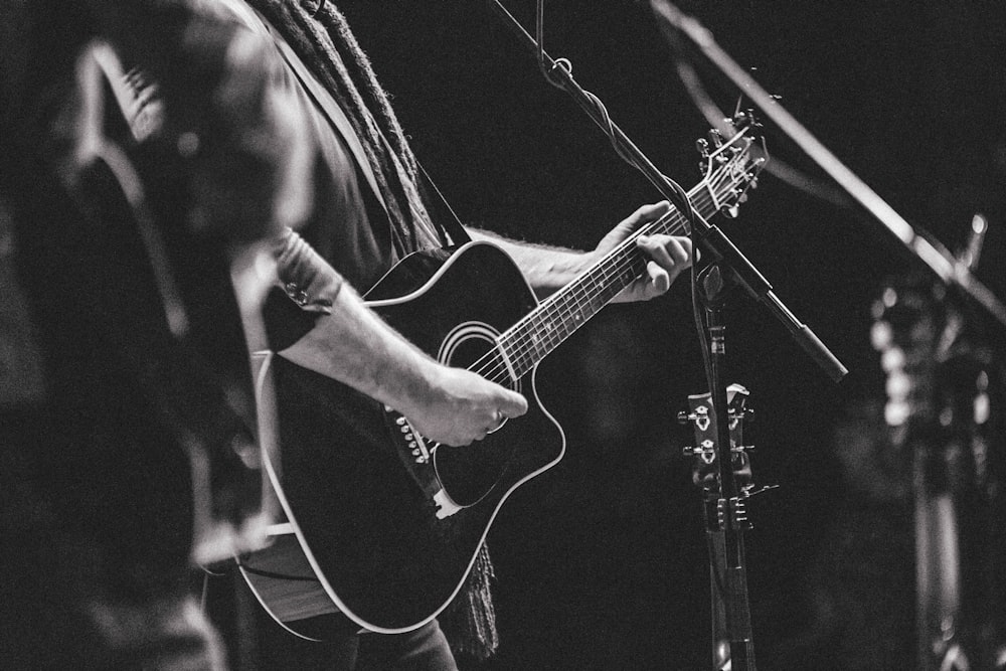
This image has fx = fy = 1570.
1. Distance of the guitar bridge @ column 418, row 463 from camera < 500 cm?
Yes
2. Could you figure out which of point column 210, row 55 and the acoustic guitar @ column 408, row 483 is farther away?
acoustic guitar @ column 408, row 483
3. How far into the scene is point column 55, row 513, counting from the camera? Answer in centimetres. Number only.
124.8
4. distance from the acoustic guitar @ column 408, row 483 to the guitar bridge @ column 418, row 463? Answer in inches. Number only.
1.2
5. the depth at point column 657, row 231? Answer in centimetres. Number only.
252.2
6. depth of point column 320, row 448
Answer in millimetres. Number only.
1983
